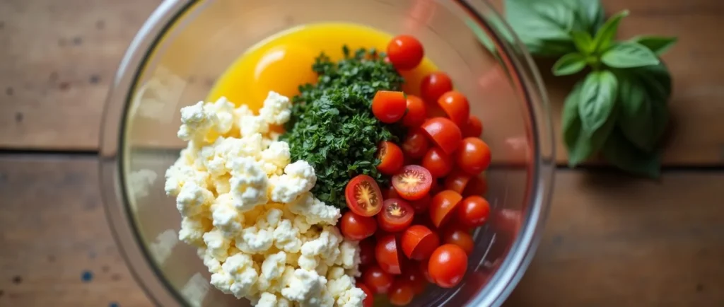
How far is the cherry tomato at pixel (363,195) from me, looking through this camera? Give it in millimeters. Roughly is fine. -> 443
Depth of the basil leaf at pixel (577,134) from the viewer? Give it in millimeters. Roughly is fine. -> 517
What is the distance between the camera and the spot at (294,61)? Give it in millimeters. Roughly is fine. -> 492
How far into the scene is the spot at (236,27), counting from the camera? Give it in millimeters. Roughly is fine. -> 522
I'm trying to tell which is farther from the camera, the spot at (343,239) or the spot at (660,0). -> spot at (660,0)
